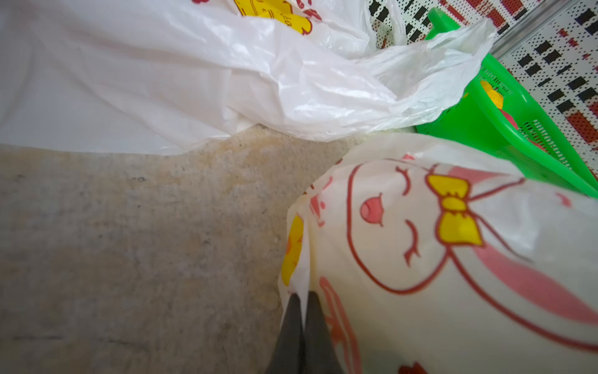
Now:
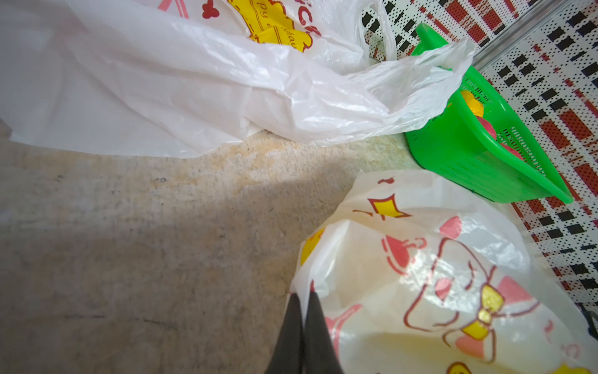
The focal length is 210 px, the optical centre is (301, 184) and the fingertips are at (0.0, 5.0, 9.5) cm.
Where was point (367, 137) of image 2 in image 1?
[373, 131]
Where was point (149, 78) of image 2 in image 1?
[119, 64]
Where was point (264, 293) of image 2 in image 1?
[253, 306]
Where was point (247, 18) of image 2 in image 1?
[239, 2]
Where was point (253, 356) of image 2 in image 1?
out of view
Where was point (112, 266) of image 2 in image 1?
[75, 277]
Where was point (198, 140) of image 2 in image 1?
[181, 135]
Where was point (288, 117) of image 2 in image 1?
[277, 105]
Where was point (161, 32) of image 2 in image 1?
out of view
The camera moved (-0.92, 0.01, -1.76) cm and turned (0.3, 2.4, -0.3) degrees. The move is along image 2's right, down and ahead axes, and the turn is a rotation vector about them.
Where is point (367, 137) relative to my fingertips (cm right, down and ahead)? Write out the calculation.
Same point in image 1: (373, 131)
Lens distortion: small
Corrected for the turn = (373, 131) rotated by (-0.3, -2.4, 0.3) degrees = (363, 133)
Shift in x = 363 - 367 = -4 px, too small to triangulate
Depth ~ 18.8 cm
Right of the camera ~ 5.9 cm
Down from the camera ~ -3.9 cm
Offset = (right, down, depth) - fingertips = (5.9, -3.9, 18.8) - (0.0, 5.0, 9.5) = (5.9, -8.9, 9.3) cm
Between the fingers? no
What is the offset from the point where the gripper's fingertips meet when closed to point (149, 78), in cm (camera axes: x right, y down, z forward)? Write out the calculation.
Same point in image 1: (119, 64)
Lens distortion: small
Corrected for the turn = (119, 64) rotated by (-0.3, -2.4, 0.3) degrees = (104, 60)
Shift in x = 104 - 149 = -45 px
Pixels from centre = 104 - 301 = -197 px
Depth = (focal length * move right - pixels from centre * move ahead) / shift = (210 * (-0.92) - (-197) * (-1.76)) / (-45) = (-193.2 - 346.72) / (-45) = -539.92 / (-45) = 12.0 cm
Right of the camera ~ -8.7 cm
Down from the camera ~ -5.7 cm
Offset = (right, down, depth) - fingertips = (-8.7, -5.7, 12.0) - (0.0, 5.0, 9.5) = (-8.7, -10.7, 2.5) cm
Between the fingers? no
